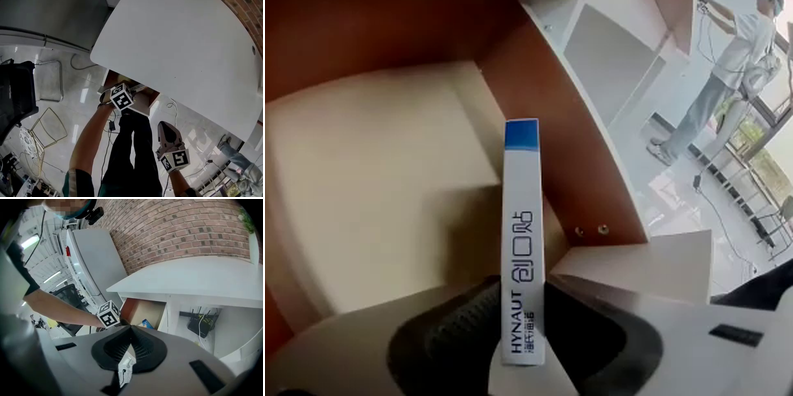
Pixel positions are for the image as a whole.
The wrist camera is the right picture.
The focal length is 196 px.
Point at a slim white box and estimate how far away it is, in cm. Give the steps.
Position in the image: (519, 225)
Edge pixels: (501, 242), (543, 242)
Size in the image = 543 - 501 = 42 px
Actual size: about 2.2 cm
Distance = focal length * actual size / size in the image = 196 * 2.2 / 42 = 10.3 cm
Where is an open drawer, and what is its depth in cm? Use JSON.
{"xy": [356, 179], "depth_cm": 12.8}
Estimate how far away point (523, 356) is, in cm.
8.4
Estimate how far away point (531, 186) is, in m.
0.11
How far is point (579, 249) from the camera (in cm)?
21.8
